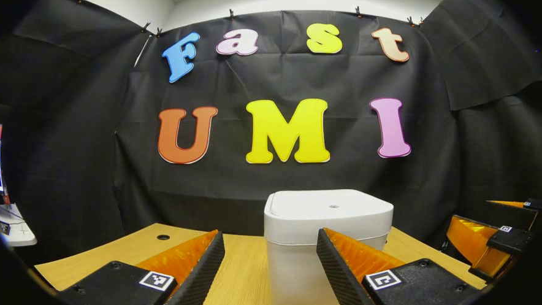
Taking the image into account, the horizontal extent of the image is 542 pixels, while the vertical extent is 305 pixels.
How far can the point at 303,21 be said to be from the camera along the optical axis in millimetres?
911

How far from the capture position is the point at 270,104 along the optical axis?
2.859 feet

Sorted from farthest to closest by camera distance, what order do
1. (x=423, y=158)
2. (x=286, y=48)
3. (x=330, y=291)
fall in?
(x=286, y=48)
(x=423, y=158)
(x=330, y=291)

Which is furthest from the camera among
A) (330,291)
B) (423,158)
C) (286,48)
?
(286,48)

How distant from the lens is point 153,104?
0.892 m

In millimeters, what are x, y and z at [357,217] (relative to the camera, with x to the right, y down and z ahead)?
(115, 99, 232)

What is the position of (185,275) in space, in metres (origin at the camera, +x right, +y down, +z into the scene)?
(-0.047, 0.076, 0.079)

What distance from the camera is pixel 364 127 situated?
0.806 meters

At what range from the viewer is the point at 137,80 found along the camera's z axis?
2.916 feet

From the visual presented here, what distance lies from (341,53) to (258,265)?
1126mm

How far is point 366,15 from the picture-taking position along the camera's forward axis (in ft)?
2.766

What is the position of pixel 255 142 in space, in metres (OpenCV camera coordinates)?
(-0.068, -0.051, 0.846)

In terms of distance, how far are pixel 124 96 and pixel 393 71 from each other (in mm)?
1475

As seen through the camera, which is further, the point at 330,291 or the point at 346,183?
the point at 346,183

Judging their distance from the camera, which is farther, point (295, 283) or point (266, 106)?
point (266, 106)

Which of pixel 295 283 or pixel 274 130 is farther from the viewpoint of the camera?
pixel 274 130

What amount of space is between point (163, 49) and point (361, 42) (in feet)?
3.954

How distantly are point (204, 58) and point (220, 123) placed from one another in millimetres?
463

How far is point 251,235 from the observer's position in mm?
749

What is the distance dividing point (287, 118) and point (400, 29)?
980 millimetres

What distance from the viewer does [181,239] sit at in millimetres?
637

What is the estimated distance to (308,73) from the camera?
87.6cm

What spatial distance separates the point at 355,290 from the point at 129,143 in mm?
1087
